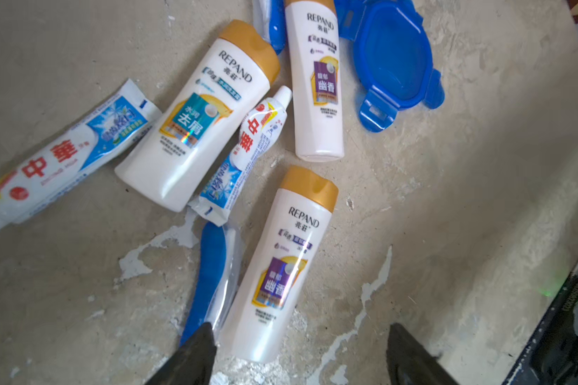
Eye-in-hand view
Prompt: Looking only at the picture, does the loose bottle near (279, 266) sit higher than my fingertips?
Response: yes

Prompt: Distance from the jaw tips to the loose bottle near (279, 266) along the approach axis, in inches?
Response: 2.1 inches

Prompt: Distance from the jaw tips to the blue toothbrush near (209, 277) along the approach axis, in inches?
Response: 1.9 inches

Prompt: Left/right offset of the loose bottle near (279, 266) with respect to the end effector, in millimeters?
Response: left by 14 millimeters

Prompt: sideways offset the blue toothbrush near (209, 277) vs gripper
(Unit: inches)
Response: left by 2.2 inches

